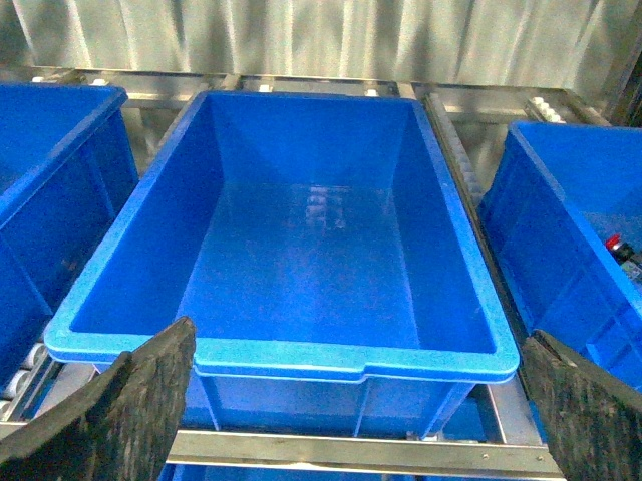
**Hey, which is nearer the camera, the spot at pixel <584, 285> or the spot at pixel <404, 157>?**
spot at pixel <584, 285>

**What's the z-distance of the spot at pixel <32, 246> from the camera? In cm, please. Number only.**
45.0

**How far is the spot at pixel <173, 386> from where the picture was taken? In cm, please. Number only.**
8.8

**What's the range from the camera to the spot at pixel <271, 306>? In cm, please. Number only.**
53.8

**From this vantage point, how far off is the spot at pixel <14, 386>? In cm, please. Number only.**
41.4

